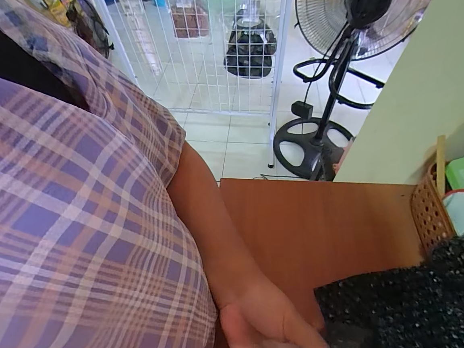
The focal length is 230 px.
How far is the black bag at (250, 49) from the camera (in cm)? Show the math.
Endpoints: (259, 20), (259, 78)
Actual size ~ 24.8 cm
Size in the image = 78 - 20 = 58 px
Depth = focal length * actual size / size in the image = 230 * 24.8 / 58 = 98.3 cm
